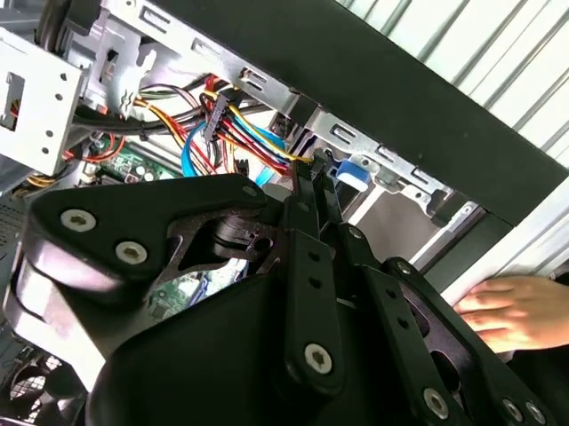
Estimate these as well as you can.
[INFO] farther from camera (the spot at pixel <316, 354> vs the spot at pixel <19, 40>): spot at pixel <19, 40>
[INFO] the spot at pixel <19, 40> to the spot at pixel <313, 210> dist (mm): 145
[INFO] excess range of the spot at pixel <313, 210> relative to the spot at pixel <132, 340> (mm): 62
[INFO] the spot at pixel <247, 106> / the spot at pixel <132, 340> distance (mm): 218
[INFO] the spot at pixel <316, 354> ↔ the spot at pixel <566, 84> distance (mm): 379
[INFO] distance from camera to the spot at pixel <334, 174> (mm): 188
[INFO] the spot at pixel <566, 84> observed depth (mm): 314
